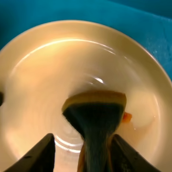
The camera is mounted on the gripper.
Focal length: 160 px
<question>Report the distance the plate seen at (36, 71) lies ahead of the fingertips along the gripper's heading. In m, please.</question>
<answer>roughly 0.072 m</answer>
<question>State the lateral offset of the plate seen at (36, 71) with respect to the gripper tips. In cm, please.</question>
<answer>left by 4.5 cm</answer>
